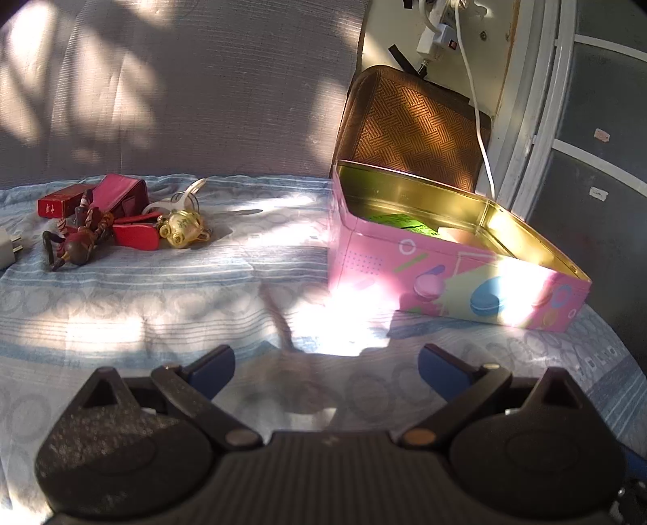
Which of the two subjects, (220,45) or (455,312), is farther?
(220,45)

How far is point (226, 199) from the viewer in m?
0.397

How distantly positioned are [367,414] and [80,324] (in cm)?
19.6

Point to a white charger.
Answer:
[9, 248]

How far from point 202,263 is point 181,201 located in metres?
0.091

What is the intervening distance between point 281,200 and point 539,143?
1.774 ft

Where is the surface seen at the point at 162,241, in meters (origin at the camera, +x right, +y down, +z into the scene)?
(-0.168, -0.036, 0.267)

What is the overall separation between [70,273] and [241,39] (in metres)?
0.377

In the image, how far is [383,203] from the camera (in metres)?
0.512

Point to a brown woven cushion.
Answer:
(413,125)

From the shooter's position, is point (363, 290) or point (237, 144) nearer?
point (363, 290)

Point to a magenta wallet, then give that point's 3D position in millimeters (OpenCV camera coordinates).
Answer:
(121, 194), at (-227, -91, 262)

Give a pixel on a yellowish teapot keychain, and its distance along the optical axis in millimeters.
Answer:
(184,228), 255 millimeters

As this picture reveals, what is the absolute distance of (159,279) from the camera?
215 millimetres

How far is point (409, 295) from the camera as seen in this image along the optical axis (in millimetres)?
242

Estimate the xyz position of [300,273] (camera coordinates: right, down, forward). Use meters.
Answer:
(-0.026, -0.003, 0.268)

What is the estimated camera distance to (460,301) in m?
0.246

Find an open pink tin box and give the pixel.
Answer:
(449, 279)

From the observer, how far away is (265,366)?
16.7cm

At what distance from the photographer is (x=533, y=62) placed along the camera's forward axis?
445 mm

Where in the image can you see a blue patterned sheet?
(162, 307)

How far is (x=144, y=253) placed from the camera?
244 mm

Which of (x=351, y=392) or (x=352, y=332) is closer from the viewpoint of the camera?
(x=351, y=392)
